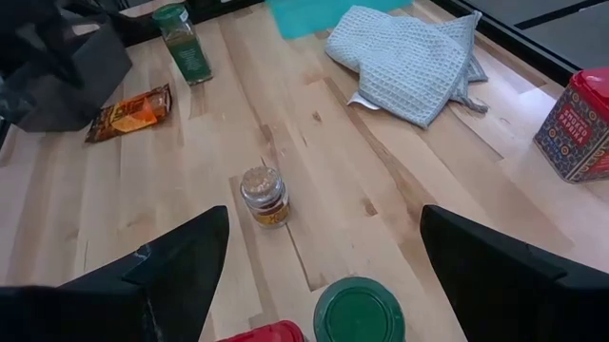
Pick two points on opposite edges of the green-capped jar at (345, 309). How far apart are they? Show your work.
Physical size: about 4.3 cm
Edge pixels: (315, 309), (401, 309)
Size in pixels = 401 - 315 = 86 px
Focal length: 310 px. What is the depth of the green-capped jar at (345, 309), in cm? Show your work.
Depth = focal length * physical size / size in pixels = 310 * 4.3 / 86 = 15.5 cm
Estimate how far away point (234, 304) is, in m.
0.272
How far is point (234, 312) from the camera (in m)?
0.268
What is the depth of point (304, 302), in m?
0.264
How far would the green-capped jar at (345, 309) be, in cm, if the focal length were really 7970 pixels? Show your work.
Depth = focal length * physical size / size in pixels = 7970 * 4.3 / 86 = 398.5 cm
